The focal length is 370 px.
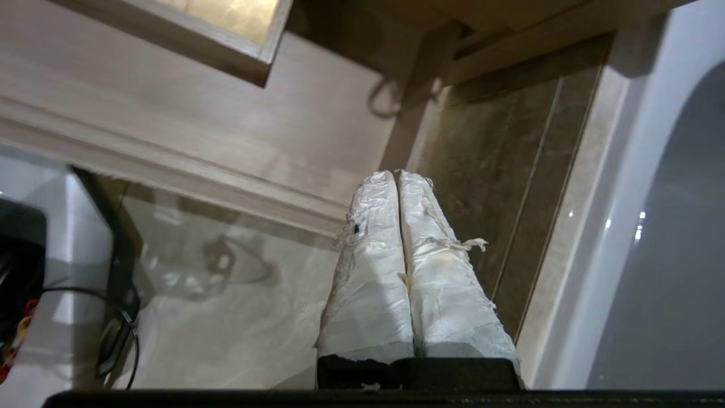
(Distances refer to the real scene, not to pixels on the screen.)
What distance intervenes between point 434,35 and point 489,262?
392mm

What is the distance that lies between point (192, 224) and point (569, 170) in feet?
2.421

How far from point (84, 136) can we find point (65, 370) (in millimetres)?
392

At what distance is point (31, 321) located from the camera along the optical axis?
55.1 centimetres

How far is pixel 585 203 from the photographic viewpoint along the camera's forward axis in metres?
0.438

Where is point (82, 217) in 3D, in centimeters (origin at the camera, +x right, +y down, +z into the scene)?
(-42.9, 2.1, 55.1)

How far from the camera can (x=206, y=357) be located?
2.830 ft

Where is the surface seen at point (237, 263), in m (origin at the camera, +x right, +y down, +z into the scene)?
(-0.296, 0.139, 0.851)

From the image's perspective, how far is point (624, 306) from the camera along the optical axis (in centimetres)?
44.9

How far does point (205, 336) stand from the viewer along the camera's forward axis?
854 mm

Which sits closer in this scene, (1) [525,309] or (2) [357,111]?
(1) [525,309]

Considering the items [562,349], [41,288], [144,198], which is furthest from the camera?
[144,198]

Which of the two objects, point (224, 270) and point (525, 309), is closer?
point (525, 309)

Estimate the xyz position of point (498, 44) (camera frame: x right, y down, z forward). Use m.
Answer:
(0.196, -0.233, 0.526)

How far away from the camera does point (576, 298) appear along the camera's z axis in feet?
1.409

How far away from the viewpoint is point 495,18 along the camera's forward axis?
480mm

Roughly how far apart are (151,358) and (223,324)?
17.1cm

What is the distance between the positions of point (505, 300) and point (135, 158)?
19.69 inches

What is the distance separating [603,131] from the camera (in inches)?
17.30

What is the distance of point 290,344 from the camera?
0.923m

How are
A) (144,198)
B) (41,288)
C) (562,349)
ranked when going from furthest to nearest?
(144,198), (41,288), (562,349)

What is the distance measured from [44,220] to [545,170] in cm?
71.1

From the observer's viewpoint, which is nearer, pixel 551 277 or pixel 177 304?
pixel 551 277
